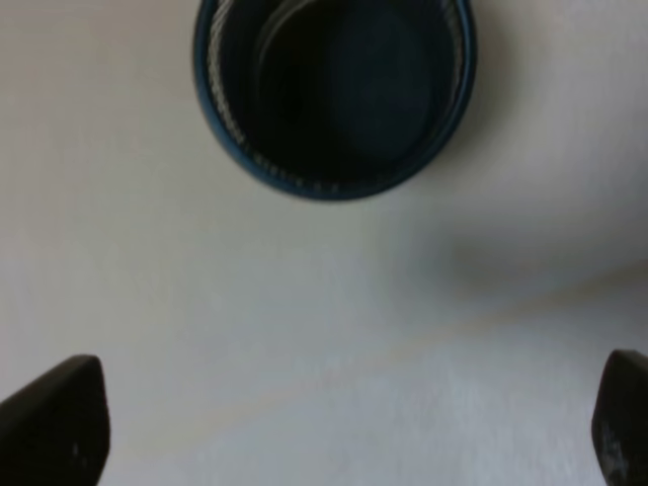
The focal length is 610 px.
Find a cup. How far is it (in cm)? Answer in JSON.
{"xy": [334, 91], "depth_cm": 28.5}
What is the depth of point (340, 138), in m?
0.29
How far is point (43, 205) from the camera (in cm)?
30.3
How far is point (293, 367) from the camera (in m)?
0.31
